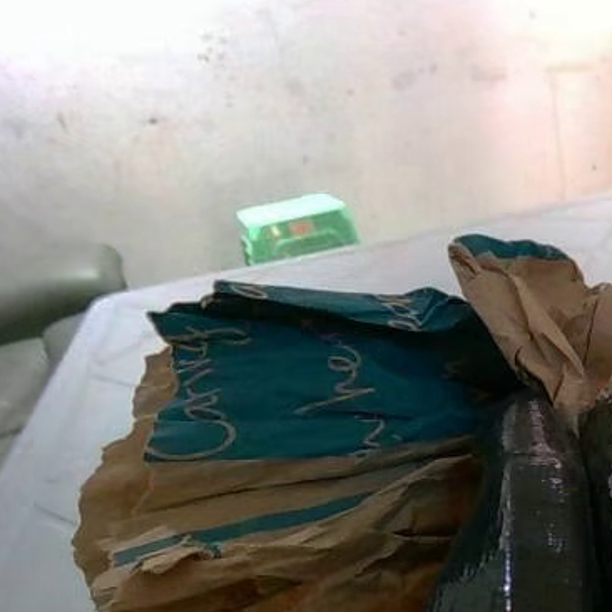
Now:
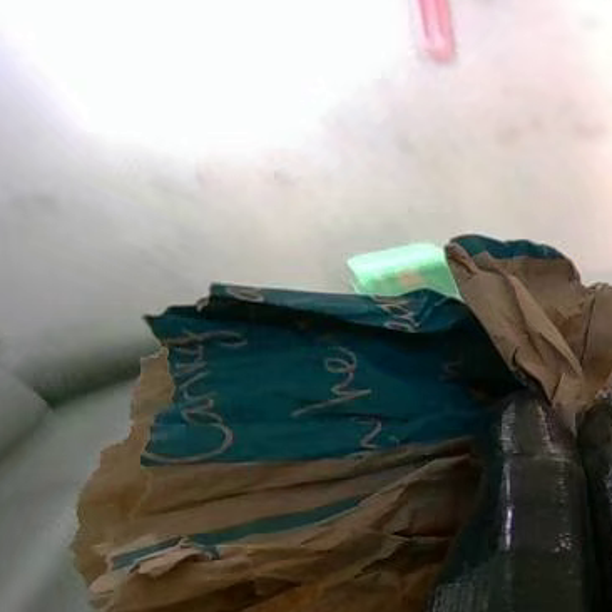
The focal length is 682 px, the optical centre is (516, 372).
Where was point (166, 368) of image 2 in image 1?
on the gripper
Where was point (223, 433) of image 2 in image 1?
on the gripper
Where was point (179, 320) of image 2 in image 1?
on the gripper
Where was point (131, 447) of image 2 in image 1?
on the gripper
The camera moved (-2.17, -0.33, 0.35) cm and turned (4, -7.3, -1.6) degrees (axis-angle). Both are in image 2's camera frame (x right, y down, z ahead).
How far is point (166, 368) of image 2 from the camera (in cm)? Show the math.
Same point in image 1: it moves with the camera, so can't triangulate
Depth by eye ≈ 12.3 cm
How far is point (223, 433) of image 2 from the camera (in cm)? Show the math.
Same point in image 1: it moves with the camera, so can't triangulate
Depth by eye ≈ 11.0 cm
